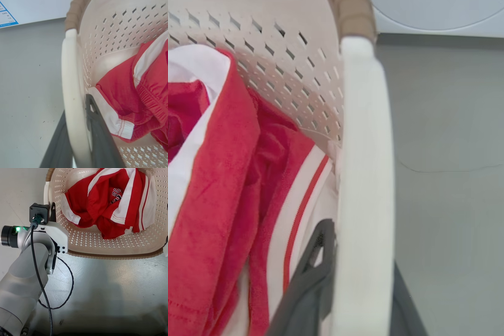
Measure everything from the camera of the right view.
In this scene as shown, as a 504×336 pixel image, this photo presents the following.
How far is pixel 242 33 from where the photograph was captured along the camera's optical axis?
0.134 meters

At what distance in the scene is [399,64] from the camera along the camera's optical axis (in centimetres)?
24.7

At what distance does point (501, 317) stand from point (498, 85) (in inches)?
6.44

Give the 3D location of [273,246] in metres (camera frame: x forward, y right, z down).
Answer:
(0.149, -0.031, 0.039)

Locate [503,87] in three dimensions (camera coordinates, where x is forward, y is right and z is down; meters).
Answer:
(0.227, 0.126, -0.060)

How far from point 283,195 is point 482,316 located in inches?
6.02

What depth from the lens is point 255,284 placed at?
14.9cm

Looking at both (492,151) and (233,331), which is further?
(492,151)

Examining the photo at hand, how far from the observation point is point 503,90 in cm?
22.6

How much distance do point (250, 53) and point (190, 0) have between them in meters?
0.031

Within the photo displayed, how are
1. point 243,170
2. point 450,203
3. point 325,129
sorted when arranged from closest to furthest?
point 243,170
point 325,129
point 450,203

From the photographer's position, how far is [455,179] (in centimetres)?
21.7

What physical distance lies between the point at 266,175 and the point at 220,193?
0.031 m

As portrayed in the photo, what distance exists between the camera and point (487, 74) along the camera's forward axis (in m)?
0.231

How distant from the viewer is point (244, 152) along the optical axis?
0.137 metres

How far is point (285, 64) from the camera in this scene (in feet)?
0.463

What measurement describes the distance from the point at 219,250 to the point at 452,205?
6.17 inches

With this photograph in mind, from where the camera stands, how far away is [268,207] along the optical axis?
0.153 metres

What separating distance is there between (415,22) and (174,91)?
168 mm

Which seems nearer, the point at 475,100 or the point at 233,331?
the point at 233,331

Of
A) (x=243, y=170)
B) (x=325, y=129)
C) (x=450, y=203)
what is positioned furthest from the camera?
(x=450, y=203)

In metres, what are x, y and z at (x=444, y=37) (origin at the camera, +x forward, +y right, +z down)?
(0.244, 0.087, -0.105)

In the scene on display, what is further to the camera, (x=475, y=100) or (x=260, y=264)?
(x=475, y=100)
